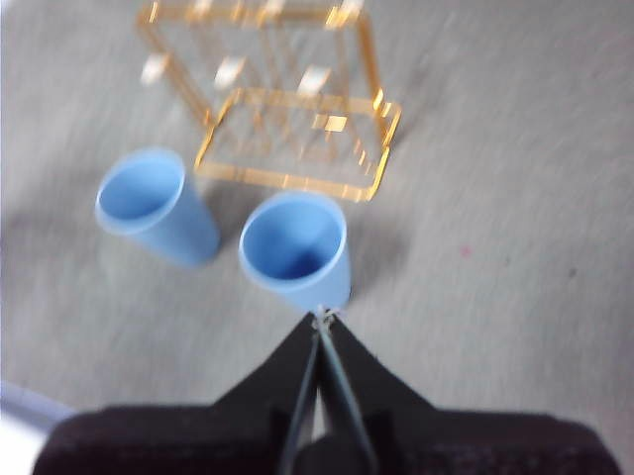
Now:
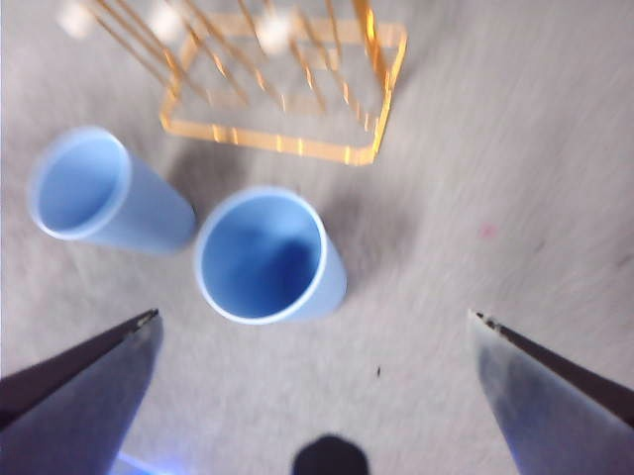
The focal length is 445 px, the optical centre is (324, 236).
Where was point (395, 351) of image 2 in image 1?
[391, 344]
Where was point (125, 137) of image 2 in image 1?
hidden
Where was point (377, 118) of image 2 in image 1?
[377, 166]
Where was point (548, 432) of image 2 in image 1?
on the gripper
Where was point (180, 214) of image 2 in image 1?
[211, 230]
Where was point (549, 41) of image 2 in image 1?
[508, 117]
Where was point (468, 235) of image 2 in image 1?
[450, 253]
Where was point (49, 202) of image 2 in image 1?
[108, 206]
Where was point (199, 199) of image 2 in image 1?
[223, 225]
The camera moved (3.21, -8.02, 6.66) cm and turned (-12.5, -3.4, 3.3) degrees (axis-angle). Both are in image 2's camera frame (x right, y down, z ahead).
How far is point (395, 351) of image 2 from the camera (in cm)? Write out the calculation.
Match in image 1: (391, 344)
Lens distortion: small
With the camera's turn undone = (391, 344) rotated by (12.5, 3.4, -3.3) degrees = (419, 241)
Shift in y = 241 − 351 = -110 px
Pixels from centre = 241 − 236 = 5 px
Depth = (focal length × move down − pixels from centre × move ahead) ÷ shift = (445 × (-8.02) − 5 × 6.66) ÷ (-110) = (-3568.9 − 33.3) ÷ (-110) = -3602.2 ÷ (-110) = 32.7 cm
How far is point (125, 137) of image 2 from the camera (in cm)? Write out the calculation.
Match in image 1: hidden, so can't triangulate
Estimated depth ≈ 46.1 cm
